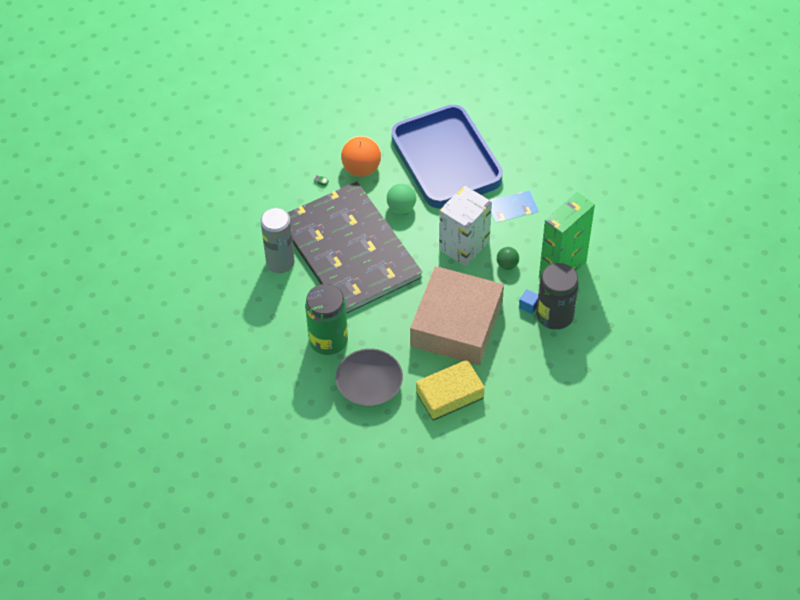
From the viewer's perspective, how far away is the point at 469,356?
8.934 feet

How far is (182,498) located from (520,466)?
22.39 inches

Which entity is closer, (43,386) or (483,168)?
(43,386)

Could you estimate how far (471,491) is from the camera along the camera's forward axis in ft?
8.513

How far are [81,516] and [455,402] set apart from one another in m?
0.654

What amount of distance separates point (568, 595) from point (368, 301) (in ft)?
2.165

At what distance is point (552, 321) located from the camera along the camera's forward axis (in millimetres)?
2752

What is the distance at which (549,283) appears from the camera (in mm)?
2690

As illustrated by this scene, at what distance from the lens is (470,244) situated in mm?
2819

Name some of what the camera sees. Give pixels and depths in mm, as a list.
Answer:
- can [277, 240]: 2769 mm
- sponge [450, 390]: 2666 mm

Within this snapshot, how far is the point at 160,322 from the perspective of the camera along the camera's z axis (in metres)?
2.797

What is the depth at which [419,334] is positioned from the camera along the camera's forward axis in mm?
2719

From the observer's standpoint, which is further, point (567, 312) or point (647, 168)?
point (647, 168)

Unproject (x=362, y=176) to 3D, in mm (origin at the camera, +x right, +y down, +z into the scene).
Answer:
(-72, -236, 2967)

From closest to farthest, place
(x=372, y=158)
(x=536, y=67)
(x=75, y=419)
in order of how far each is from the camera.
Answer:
(x=75, y=419)
(x=372, y=158)
(x=536, y=67)

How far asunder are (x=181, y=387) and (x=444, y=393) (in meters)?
0.461

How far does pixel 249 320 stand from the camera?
279.7cm

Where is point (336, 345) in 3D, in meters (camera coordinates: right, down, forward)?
(-0.111, 0.080, 2.728)
